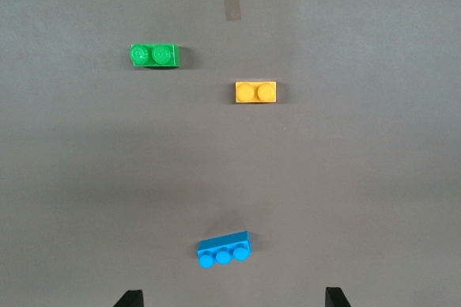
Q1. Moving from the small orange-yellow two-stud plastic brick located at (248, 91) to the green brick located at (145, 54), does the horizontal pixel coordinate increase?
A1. no

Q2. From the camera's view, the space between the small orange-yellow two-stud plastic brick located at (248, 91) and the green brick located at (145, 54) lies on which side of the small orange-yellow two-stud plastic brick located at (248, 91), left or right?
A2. left

